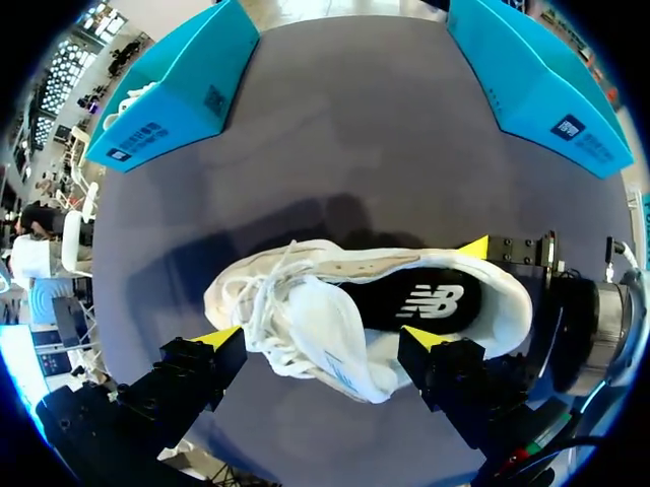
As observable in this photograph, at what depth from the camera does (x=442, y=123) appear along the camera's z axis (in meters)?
0.206

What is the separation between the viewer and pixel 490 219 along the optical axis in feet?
0.623

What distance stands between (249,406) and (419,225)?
12.89 inches

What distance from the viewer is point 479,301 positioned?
0.489 feet

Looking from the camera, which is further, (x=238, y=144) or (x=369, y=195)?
(x=238, y=144)

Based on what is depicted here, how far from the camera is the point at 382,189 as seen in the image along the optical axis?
0.218 metres

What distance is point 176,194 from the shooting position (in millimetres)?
281

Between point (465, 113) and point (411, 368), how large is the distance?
0.306 meters

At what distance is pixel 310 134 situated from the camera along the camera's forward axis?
239mm

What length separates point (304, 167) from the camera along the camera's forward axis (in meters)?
0.237

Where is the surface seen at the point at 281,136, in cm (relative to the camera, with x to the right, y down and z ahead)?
(-5.3, -14.4, 24.6)

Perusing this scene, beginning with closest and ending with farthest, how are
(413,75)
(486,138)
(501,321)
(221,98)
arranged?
1. (501,321)
2. (486,138)
3. (413,75)
4. (221,98)

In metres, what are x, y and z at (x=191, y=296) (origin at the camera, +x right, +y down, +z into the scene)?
(-0.189, 0.069, 0.261)

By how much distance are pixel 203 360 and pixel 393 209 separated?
8.22 inches

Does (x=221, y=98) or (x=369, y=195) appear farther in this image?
(x=221, y=98)

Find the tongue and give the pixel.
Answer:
(331, 350)

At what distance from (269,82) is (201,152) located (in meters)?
0.157

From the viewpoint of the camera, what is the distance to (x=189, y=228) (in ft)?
0.880
